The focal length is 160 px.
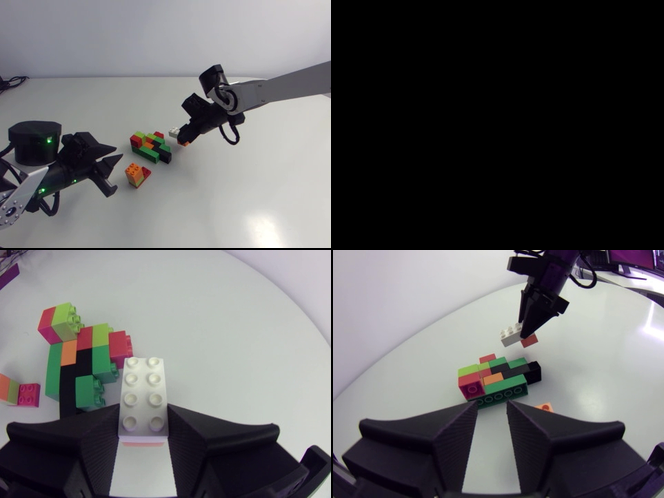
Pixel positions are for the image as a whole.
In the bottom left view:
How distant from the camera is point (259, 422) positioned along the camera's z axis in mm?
171

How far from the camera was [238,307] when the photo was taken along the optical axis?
242 mm

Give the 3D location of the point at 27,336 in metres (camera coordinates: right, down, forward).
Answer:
(-0.235, -0.063, 0.186)

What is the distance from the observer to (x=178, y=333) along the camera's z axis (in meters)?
0.21

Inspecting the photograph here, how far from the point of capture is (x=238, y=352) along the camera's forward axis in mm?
205

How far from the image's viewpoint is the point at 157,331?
20.5cm

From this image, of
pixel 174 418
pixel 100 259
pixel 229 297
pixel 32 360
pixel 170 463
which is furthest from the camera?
pixel 100 259

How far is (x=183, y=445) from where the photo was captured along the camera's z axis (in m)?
0.07

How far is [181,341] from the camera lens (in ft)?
0.67

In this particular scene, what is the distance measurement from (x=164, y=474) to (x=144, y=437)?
8.6 cm

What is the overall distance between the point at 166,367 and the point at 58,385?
124 millimetres

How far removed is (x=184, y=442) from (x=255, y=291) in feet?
1.16

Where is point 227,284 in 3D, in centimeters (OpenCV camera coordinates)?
(13.5, -18.1, 26.8)

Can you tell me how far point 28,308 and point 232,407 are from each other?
40.5 cm

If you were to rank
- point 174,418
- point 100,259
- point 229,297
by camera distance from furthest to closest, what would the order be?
point 100,259
point 229,297
point 174,418

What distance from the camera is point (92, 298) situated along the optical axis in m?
0.22

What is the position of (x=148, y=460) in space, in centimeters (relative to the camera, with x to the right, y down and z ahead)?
(-1.5, 9.2, 14.6)

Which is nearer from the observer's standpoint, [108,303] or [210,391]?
[210,391]

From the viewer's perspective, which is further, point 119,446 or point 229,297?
point 229,297

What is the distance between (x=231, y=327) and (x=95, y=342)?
0.636 ft

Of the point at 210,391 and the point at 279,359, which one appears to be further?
the point at 279,359

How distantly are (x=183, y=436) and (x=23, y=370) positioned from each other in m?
0.24

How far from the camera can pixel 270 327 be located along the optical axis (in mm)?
234
